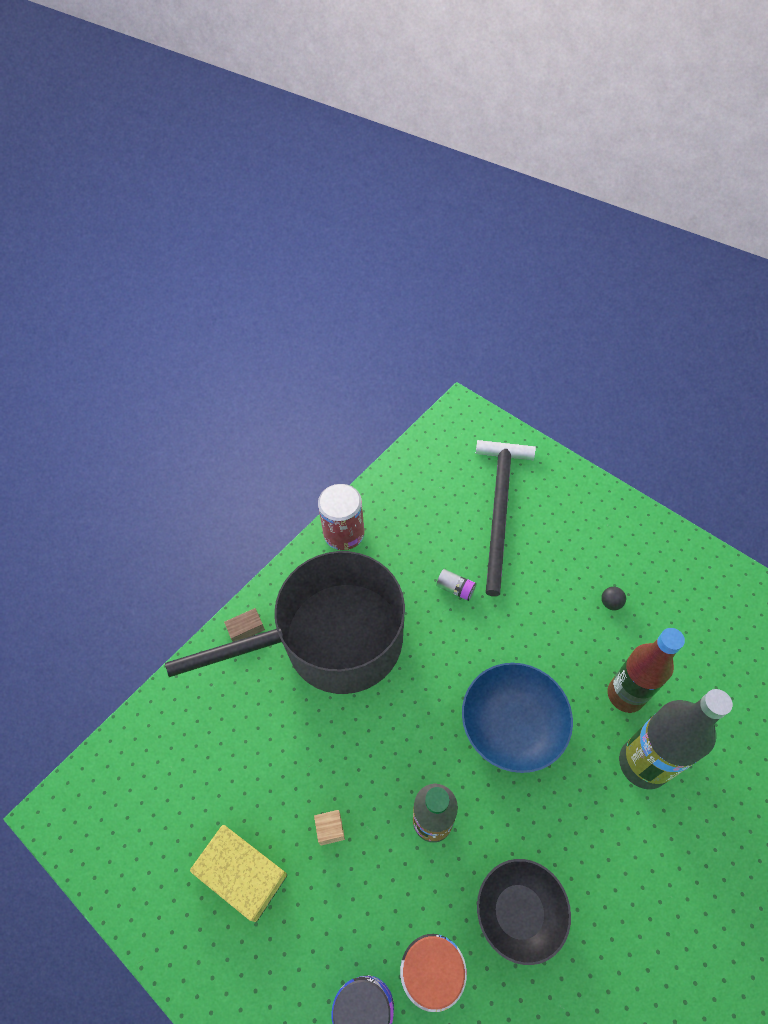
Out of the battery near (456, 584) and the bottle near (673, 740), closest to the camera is the bottle.
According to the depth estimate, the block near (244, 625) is 119.6 cm from the camera.
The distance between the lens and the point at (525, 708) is 113.5 cm.
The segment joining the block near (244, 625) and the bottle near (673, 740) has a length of 66.5 cm.
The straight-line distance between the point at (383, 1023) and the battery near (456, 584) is 62.0 cm.
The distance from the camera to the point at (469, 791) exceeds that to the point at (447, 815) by 14.1 cm.
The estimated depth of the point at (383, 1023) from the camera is 81.2 cm.
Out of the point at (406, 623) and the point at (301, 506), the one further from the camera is the point at (301, 506).
